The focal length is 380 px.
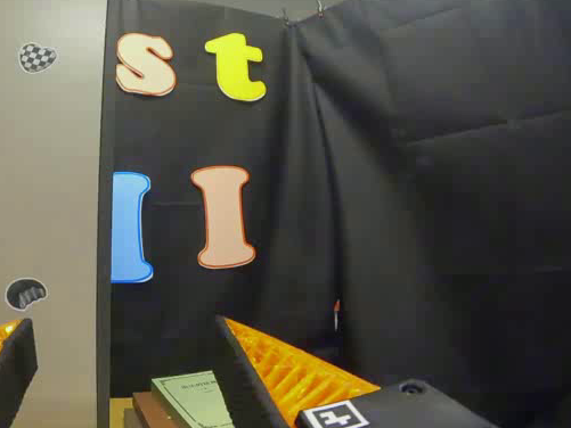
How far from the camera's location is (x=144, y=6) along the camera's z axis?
93.6 centimetres

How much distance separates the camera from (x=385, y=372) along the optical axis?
2.633ft

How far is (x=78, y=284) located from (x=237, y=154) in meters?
0.761

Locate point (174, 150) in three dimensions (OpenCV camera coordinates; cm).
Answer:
(-30.1, -19.8, 95.7)

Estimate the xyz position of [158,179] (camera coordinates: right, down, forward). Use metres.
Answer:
(-0.339, -0.106, 0.933)

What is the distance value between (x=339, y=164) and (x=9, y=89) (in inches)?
31.80

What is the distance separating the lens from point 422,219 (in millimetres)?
816

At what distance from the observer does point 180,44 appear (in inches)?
38.69

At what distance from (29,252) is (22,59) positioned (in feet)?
0.850

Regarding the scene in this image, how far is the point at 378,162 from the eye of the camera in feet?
2.959

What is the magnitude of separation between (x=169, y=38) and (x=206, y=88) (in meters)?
0.225

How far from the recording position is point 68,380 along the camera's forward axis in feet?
1.086

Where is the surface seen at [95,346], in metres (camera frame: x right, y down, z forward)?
(-0.195, 0.178, 0.346)

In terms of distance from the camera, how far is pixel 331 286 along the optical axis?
3.137 ft

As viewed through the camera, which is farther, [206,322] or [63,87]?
[206,322]

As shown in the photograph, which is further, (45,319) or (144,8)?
(144,8)

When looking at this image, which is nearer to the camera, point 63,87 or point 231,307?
point 63,87

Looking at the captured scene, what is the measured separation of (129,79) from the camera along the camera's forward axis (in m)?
0.902

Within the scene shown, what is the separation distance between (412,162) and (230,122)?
537 mm

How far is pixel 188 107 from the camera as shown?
3.218ft

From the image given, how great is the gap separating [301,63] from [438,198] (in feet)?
2.137
